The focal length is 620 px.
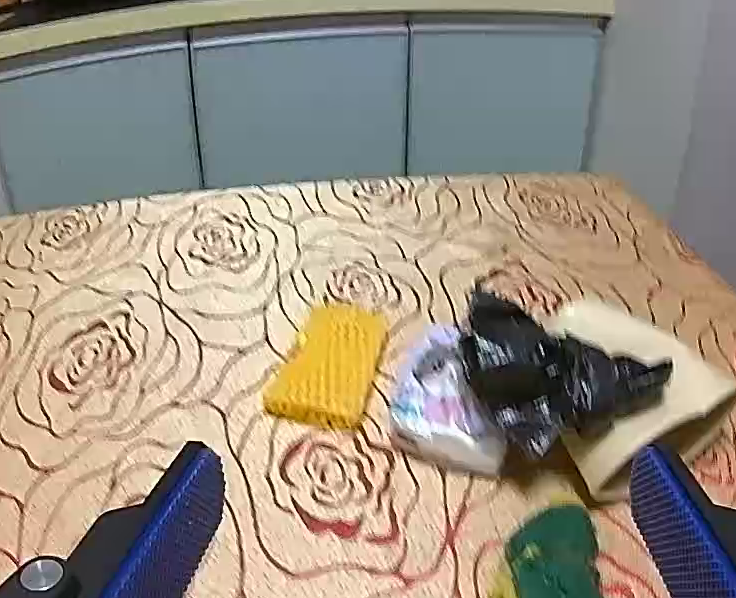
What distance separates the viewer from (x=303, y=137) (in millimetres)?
1019

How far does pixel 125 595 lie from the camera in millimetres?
73

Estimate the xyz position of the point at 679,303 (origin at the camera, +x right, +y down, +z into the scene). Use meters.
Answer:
(0.203, 0.003, 0.367)

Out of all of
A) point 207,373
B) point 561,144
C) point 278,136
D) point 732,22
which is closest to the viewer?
point 207,373

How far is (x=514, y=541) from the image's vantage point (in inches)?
8.37

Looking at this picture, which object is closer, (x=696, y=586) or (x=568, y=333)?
(x=696, y=586)

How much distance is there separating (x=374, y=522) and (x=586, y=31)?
104.0 cm

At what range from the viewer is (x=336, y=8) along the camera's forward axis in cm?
91.2

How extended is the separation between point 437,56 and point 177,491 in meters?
1.008

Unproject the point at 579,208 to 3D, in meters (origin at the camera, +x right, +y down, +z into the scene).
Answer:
(0.173, -0.075, 0.483)

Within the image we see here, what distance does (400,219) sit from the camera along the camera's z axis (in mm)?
466

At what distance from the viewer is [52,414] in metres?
0.295

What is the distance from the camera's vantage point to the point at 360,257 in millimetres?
418

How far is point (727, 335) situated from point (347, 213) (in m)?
0.288

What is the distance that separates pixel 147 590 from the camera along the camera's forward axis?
0.079 metres

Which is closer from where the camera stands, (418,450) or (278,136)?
(418,450)

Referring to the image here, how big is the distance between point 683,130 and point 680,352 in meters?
0.775

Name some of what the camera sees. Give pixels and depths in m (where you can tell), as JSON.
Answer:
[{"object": "black plastic bag", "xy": [539, 374], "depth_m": 0.234}, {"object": "crumpled white wrapper", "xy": [444, 399], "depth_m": 0.266}, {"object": "yellow foam net", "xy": [329, 364]}, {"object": "table", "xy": [24, 379], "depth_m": 0.315}, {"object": "tan paper cup", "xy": [672, 402], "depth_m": 0.242}]
